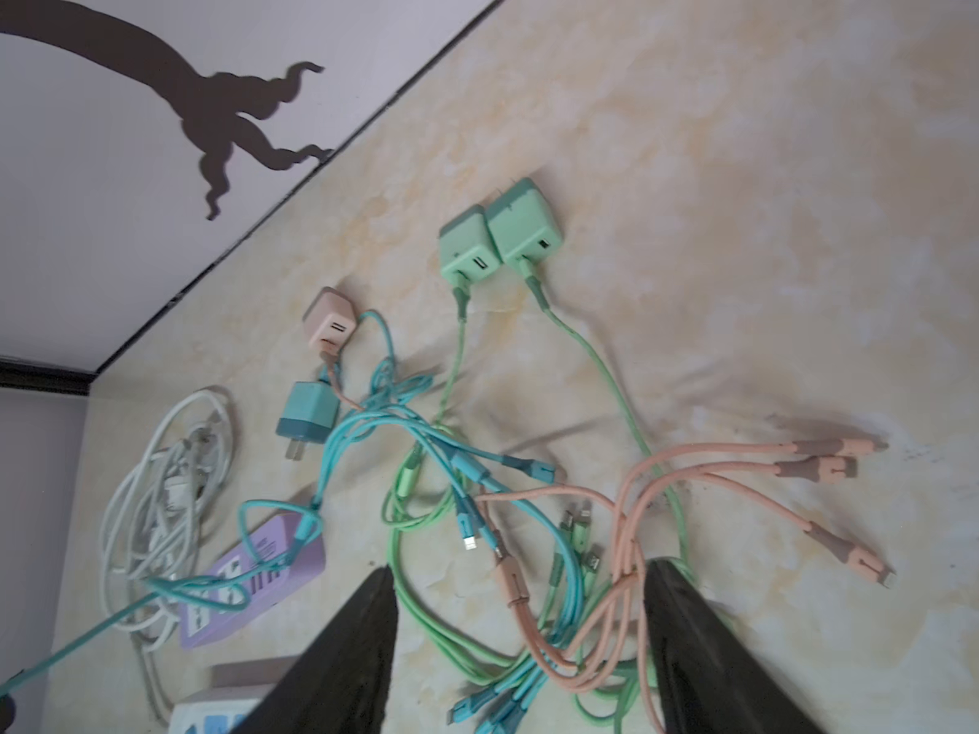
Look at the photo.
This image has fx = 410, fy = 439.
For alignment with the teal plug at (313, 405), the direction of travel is left.
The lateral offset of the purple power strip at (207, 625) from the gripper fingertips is 26 centimetres left.
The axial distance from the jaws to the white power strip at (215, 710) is 11 centimetres.
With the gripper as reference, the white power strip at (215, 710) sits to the left.
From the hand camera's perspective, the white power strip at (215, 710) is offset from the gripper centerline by 29 centimetres down.
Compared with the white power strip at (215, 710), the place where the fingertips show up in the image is higher.
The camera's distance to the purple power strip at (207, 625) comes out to 34 centimetres.
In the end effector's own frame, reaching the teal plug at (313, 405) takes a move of 17 centimetres left, 11 centimetres down and 23 centimetres forward.
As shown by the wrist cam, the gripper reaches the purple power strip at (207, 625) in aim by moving down.
